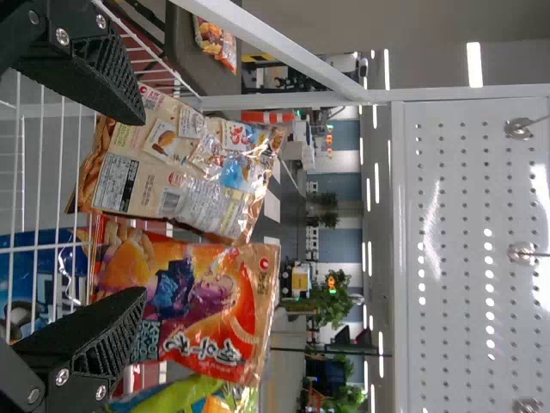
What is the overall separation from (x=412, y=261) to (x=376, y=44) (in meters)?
2.198

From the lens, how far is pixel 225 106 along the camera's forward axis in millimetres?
439

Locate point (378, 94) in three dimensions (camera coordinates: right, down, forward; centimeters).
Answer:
(12.1, -13.4, 41.0)

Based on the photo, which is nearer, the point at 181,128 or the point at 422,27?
the point at 181,128

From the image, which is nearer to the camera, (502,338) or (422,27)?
(502,338)

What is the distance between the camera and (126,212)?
36.6 cm

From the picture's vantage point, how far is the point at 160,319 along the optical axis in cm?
36.8

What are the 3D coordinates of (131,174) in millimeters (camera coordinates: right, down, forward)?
(-156, -32, 358)

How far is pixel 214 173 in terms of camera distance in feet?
1.262

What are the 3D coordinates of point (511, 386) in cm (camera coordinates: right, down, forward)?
(26.8, 21.0, 38.6)

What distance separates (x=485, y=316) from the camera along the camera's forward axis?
0.393 meters

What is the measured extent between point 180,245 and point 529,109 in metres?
0.436

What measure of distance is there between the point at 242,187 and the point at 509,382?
383mm

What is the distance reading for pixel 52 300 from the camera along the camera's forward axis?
39.3 centimetres

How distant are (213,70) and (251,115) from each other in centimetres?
255.9

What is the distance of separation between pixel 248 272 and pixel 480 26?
2.434 metres

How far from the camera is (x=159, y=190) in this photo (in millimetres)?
367

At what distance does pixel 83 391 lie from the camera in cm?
9.6

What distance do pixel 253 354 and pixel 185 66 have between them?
0.962m

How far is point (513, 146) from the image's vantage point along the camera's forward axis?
396 mm

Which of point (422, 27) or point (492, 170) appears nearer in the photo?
point (492, 170)
